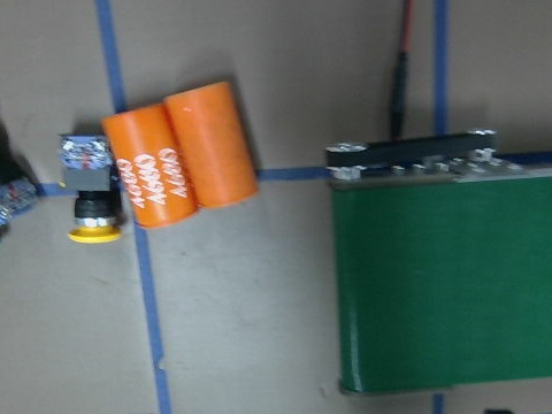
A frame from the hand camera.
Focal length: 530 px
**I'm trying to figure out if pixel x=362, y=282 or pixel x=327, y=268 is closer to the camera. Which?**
Pixel x=362, y=282 is nearer the lens.

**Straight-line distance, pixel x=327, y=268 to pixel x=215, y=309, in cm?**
~9.9 centimetres

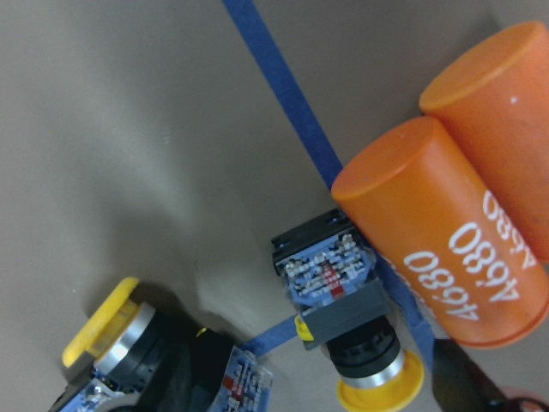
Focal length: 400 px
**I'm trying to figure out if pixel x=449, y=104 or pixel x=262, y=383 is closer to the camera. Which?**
Pixel x=449, y=104 is nearer the lens.

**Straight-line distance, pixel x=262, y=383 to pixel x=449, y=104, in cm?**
~13.3 centimetres

